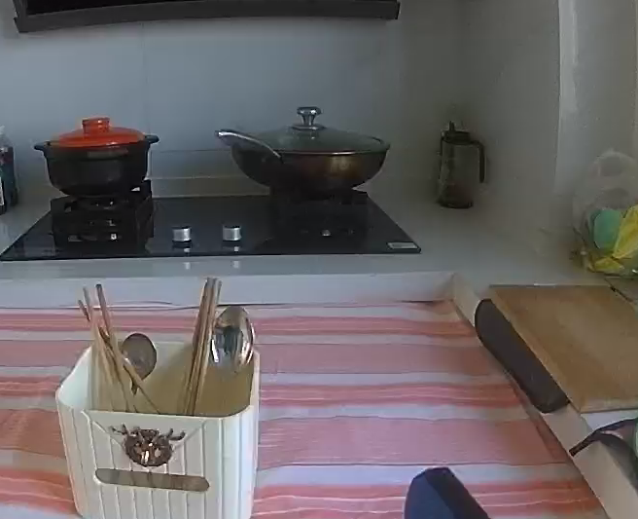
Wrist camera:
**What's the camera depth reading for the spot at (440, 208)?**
~137.5 centimetres.

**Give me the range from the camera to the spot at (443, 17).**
~139.8 centimetres.

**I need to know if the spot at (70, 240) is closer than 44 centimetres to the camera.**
No.

